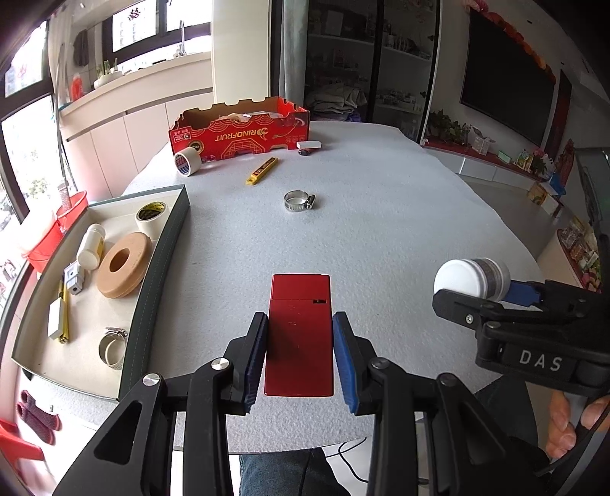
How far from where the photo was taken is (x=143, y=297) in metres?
0.172

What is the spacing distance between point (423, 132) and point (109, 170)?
7.305 feet

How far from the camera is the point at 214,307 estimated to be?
8.17 inches

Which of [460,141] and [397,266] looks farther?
[460,141]

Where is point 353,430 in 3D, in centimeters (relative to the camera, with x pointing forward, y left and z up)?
(13.6, -4.0, -12.4)

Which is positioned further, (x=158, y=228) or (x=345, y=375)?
(x=158, y=228)

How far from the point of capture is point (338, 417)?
5.66 inches

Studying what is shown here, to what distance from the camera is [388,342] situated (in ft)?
0.617

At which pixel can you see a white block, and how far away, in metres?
(310,147), 0.454 metres

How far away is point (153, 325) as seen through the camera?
0.188m

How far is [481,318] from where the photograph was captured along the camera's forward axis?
9.1 centimetres

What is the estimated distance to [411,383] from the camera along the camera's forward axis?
69mm

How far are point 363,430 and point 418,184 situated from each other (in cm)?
41.7

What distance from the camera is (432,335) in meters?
0.190

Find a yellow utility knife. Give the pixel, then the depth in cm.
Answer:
[262,171], 37.8 cm

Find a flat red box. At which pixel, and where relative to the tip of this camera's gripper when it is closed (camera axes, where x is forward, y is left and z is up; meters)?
(299,332), offset (-0.017, 0.000, -0.001)

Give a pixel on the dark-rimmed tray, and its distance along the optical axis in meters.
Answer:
(153, 275), 0.195 meters

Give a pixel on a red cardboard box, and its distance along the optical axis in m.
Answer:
[240, 132], 0.408 m

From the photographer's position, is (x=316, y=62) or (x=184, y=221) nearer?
(x=184, y=221)

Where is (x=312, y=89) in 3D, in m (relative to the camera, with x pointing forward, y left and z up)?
(1.065, -0.074, 0.962)

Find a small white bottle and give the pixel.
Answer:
(90,246)

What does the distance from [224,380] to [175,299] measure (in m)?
0.170

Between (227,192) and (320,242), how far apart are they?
178mm
